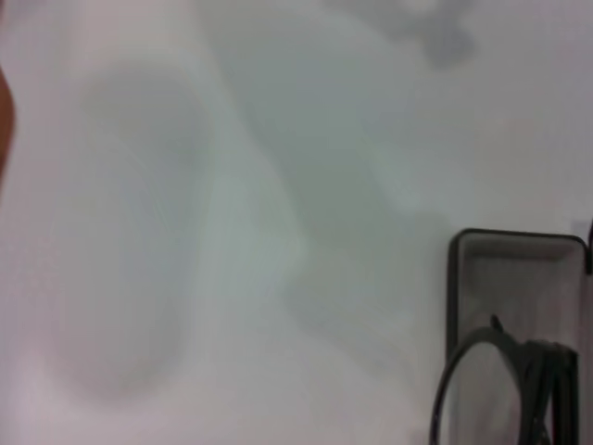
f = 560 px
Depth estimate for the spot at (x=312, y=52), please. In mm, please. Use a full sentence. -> The camera depth at the spot at (x=312, y=52) is 330 mm.
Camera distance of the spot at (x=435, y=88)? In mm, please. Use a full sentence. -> In camera coordinates, the spot at (x=435, y=88) has a depth of 330 mm.
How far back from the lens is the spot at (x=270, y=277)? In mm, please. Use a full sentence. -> The camera's distance to the spot at (x=270, y=277) comes out to 300 mm.
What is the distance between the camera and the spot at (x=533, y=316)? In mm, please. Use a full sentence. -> The camera's distance to the spot at (x=533, y=316) comes out to 305 mm.
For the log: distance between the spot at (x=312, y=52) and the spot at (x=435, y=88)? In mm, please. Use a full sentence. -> As the crow flies, the spot at (x=312, y=52) to the spot at (x=435, y=88) is 75 mm.
